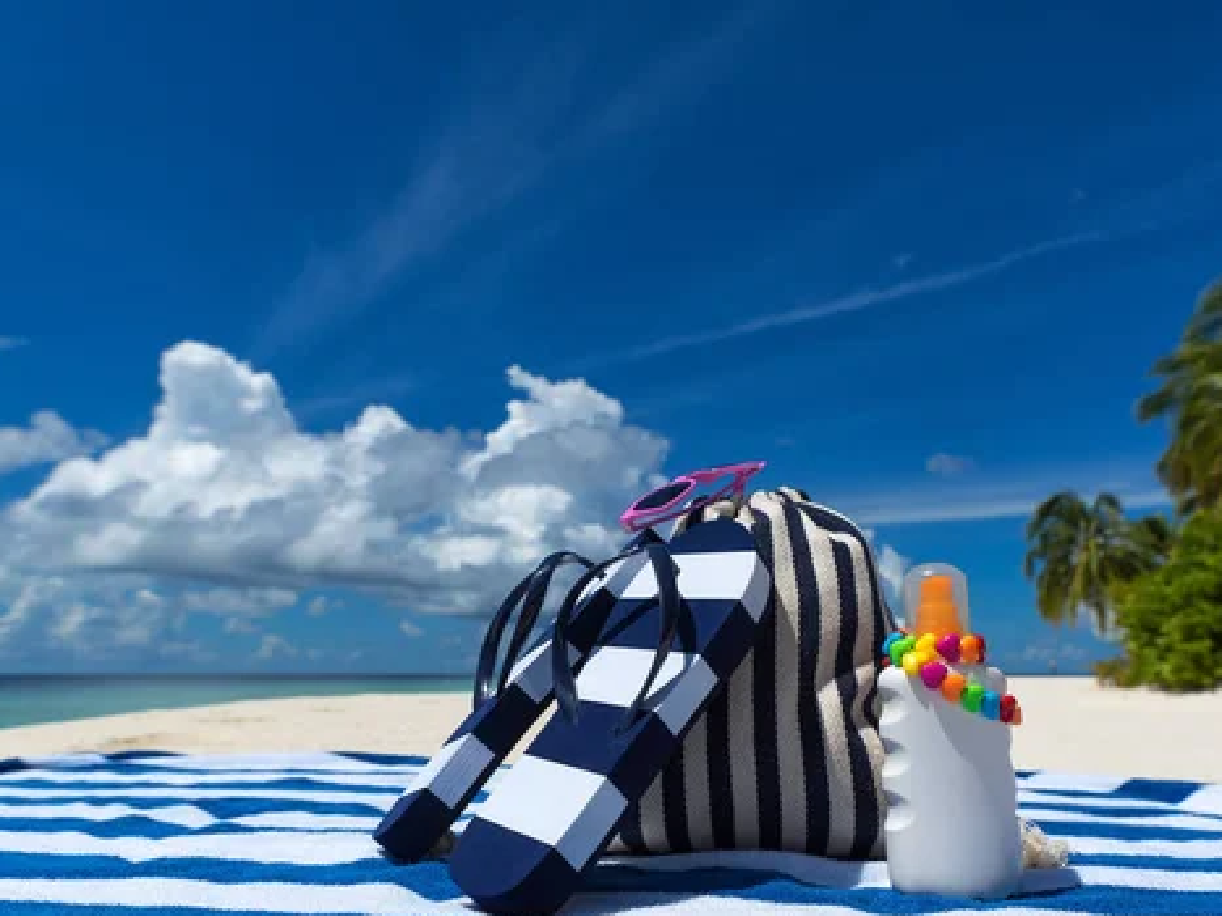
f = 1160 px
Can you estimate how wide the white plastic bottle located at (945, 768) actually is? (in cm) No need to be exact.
7 cm.

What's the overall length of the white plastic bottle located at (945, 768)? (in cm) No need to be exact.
17 cm.

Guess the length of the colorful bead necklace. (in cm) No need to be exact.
8 cm.

